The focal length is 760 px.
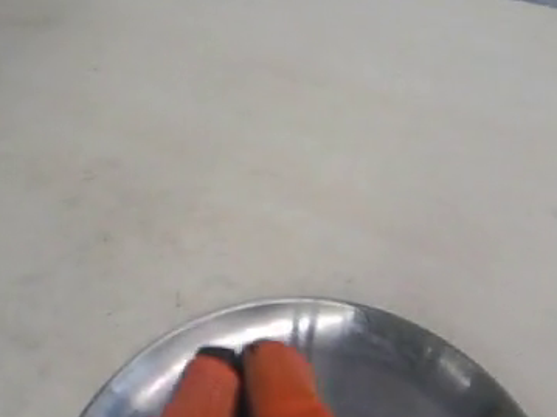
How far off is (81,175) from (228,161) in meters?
0.110

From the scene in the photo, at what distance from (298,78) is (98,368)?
290mm

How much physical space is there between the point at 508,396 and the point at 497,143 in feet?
0.677

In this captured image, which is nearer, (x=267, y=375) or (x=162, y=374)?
(x=267, y=375)

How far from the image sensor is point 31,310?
1.586ft

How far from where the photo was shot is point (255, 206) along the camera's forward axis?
20.87 inches

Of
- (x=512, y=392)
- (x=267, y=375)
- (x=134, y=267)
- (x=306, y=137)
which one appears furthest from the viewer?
(x=306, y=137)

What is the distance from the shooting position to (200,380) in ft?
0.329

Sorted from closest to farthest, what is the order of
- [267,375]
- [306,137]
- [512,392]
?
[267,375] → [512,392] → [306,137]

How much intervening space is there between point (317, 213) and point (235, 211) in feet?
0.187

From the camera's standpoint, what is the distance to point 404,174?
0.540 m

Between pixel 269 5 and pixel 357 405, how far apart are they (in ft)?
1.318

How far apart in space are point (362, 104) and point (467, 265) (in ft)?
0.553

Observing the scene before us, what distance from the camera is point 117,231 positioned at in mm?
523

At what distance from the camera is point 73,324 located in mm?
474

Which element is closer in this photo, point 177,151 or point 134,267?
point 134,267

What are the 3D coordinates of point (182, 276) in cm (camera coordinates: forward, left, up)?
(49.3, 6.2, -4.4)

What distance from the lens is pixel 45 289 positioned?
1.620 ft

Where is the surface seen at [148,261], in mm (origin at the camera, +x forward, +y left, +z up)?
(504, 86, -35)

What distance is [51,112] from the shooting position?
614 mm

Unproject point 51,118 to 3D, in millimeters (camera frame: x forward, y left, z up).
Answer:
(609, 183, 73)

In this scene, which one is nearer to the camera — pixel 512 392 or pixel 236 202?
pixel 512 392

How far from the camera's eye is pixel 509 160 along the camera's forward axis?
0.541 metres
